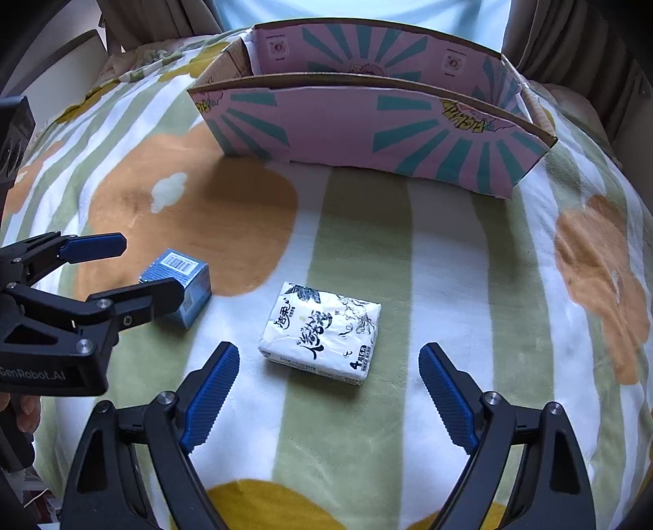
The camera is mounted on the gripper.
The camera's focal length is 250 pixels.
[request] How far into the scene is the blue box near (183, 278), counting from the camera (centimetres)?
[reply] Around 13.5 cm
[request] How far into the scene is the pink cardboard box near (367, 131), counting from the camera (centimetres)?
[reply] Around 17.2 cm
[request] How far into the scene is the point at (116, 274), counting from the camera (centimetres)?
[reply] Around 16.2 cm
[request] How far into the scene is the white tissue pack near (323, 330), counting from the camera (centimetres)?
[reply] Around 13.5 cm
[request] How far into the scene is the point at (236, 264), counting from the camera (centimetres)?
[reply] Around 17.3 cm
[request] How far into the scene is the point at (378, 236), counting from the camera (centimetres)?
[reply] Around 18.2 cm
